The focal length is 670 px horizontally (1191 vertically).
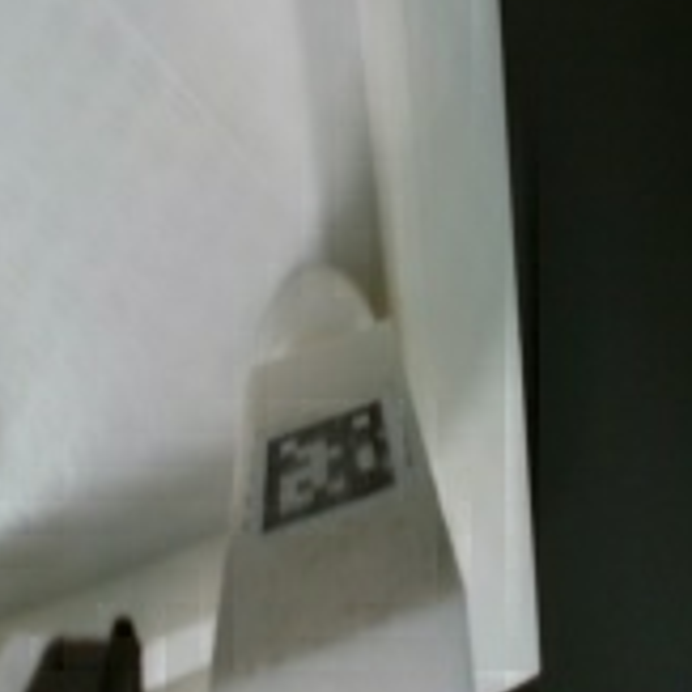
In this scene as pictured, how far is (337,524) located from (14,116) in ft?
0.34

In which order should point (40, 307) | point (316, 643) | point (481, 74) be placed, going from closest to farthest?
point (316, 643), point (481, 74), point (40, 307)

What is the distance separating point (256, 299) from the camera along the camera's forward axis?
0.549 feet

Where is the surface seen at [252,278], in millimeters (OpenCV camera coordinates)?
(-23, -9, 167)

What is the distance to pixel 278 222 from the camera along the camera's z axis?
0.17 meters

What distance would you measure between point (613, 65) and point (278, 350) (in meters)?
0.10

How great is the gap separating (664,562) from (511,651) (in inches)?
2.53

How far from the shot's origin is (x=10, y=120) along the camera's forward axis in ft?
0.51

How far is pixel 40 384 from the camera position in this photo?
6.49 inches

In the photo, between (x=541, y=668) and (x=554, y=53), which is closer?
(x=554, y=53)

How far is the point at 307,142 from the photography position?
0.16m

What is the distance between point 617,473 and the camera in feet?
0.63

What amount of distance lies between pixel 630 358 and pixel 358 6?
0.09 metres

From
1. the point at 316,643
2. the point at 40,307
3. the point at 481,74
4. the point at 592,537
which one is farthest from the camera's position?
the point at 592,537

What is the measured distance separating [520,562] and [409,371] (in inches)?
1.57

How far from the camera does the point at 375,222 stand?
16.8cm

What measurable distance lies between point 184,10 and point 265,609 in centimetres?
9.8

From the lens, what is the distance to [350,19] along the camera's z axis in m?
0.16

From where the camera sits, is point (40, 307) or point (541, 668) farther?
point (541, 668)

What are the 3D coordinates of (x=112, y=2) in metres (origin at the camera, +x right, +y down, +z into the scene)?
(-0.053, -0.044, 0.154)

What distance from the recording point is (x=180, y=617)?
0.16 metres

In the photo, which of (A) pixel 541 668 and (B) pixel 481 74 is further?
(A) pixel 541 668

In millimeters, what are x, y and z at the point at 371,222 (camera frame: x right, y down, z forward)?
(6, -17, 168)
